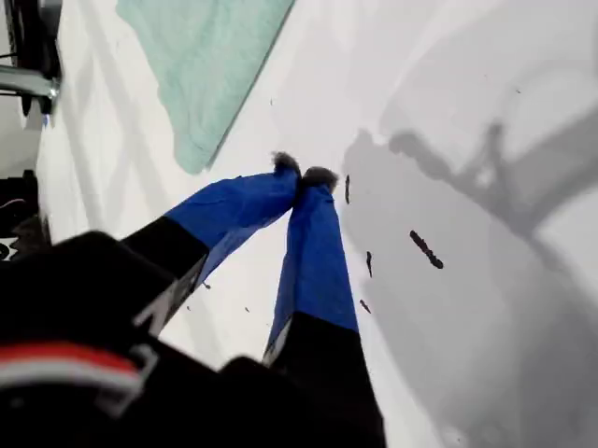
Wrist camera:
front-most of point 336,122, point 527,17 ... Point 527,17
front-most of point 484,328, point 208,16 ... Point 484,328
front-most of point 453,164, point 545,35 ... Point 545,35
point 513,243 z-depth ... 13.1cm
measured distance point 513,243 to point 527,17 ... 5.9cm
